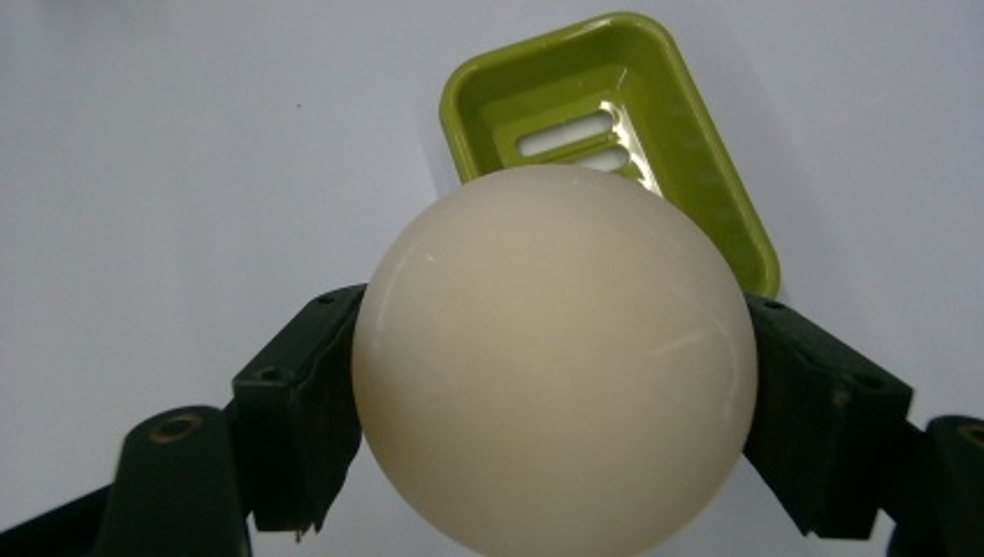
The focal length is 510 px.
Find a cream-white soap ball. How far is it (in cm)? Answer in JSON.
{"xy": [555, 346], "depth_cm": 7.1}
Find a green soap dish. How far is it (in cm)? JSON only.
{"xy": [579, 98], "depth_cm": 21.4}
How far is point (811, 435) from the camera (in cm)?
7.0
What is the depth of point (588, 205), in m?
0.074
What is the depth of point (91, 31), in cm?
25.9
